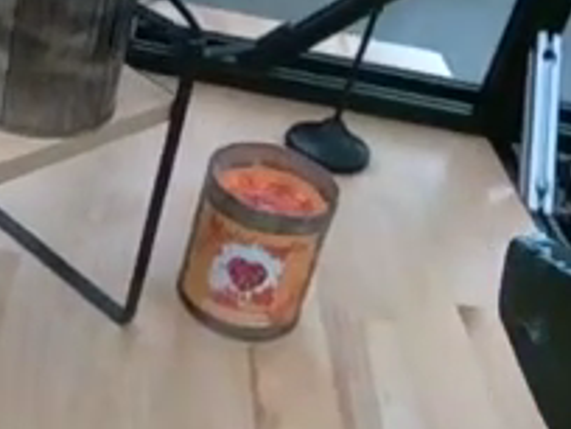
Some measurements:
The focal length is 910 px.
Tell me the distance between the camera and point x=247, y=51. -> Point x=247, y=51 sits about 79.7cm away.
How far from the camera would you say point x=172, y=346 is? -> Maybe 51.9cm.
Please determine whether point x=516, y=278 is closer to the camera than point x=76, y=141. -> Yes.
